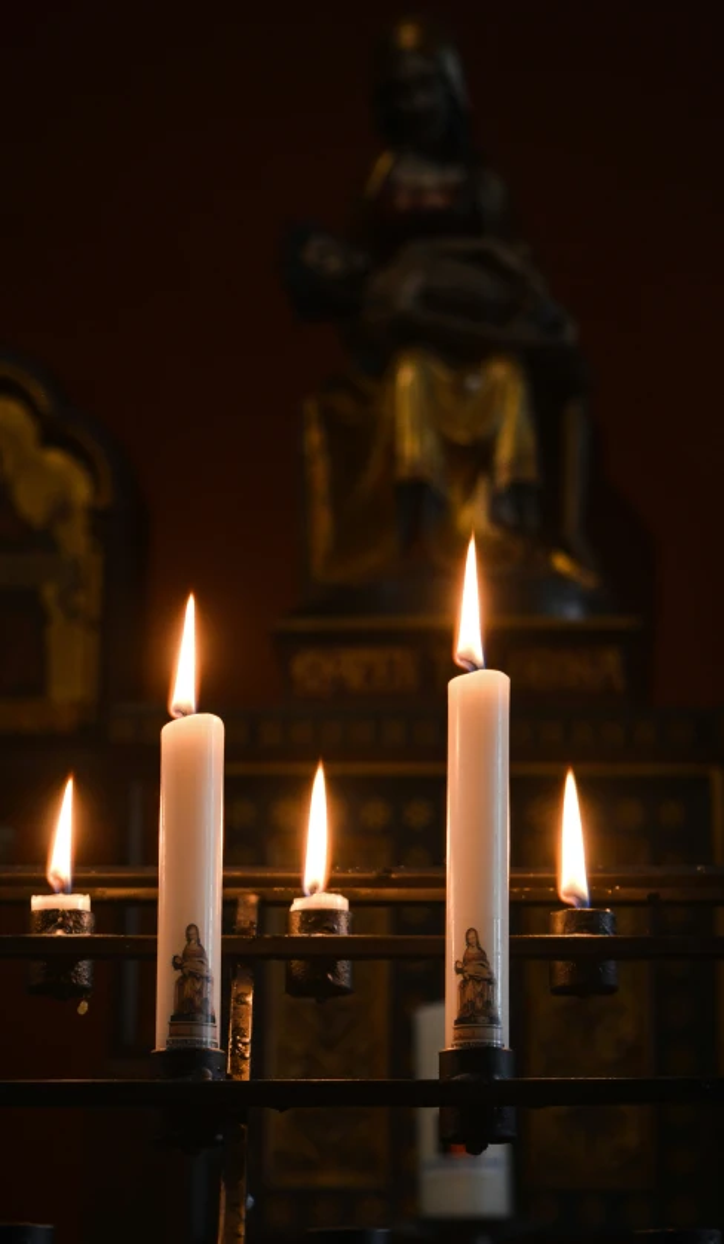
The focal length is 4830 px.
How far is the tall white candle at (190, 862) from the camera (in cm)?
201.5
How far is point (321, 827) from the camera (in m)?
2.078
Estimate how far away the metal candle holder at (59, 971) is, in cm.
206.8
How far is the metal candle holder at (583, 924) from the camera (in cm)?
203.1
